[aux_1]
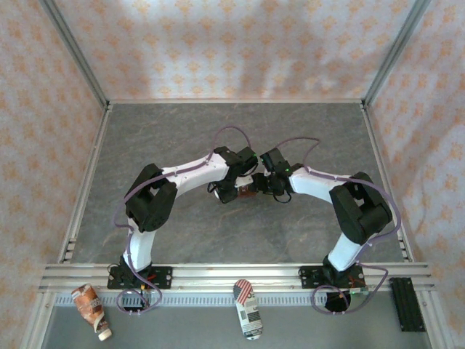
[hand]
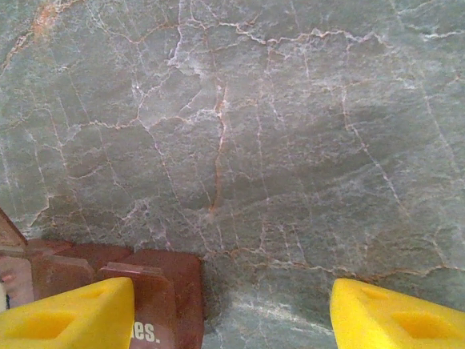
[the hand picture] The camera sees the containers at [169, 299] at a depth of 0.091 m.
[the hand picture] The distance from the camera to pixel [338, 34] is 0.089 m.
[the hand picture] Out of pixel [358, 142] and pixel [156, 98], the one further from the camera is pixel [156, 98].
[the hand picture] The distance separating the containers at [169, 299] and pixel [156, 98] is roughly 0.067 m.
